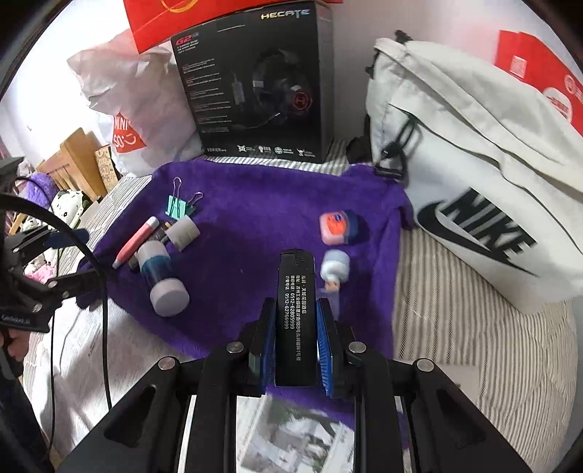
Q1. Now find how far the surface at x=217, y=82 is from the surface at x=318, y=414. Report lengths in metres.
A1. 0.388 m

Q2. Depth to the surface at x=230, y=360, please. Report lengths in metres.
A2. 0.070 m

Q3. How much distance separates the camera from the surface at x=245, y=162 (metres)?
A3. 0.332 m

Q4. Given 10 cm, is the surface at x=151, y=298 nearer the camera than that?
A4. No

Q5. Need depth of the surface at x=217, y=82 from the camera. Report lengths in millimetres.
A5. 233 mm

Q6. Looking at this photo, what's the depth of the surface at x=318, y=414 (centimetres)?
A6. 13.4 cm

